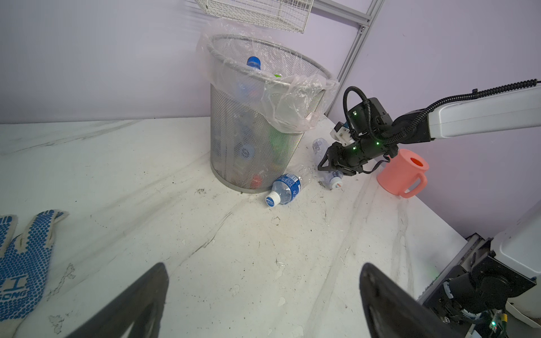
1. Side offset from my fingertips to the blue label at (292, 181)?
That's 7.1 cm right.
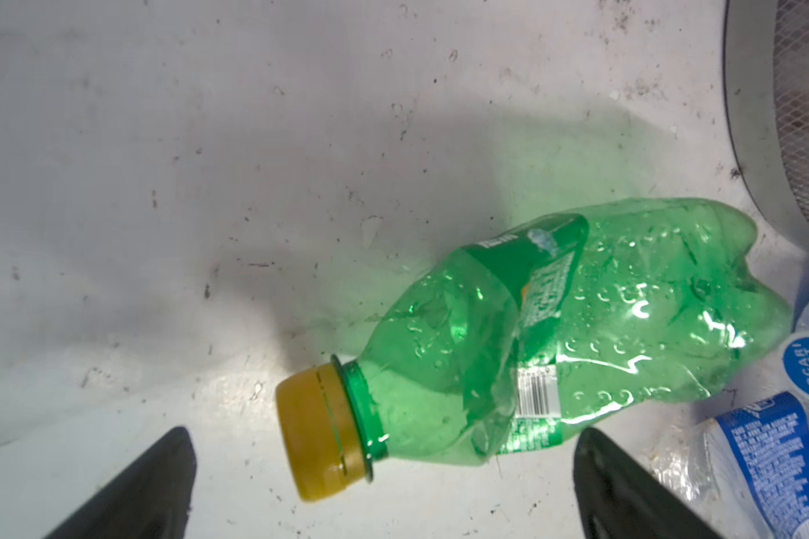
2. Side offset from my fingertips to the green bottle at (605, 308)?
That's 6.2 cm right.
